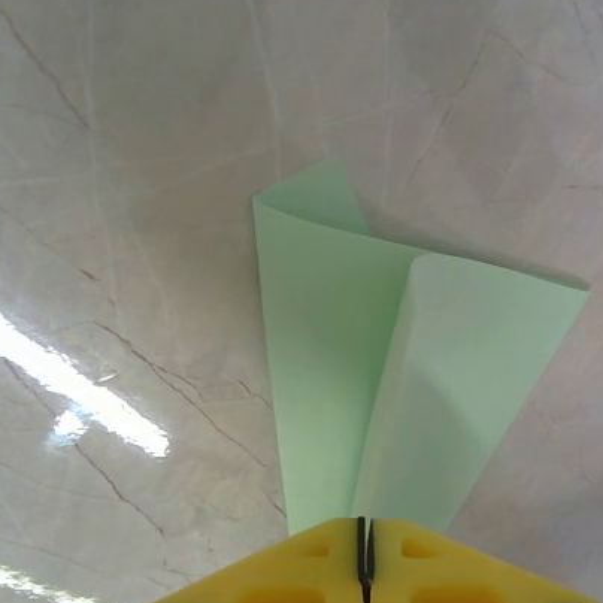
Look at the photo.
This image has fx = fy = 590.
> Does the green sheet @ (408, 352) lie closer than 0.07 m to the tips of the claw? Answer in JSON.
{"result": true}
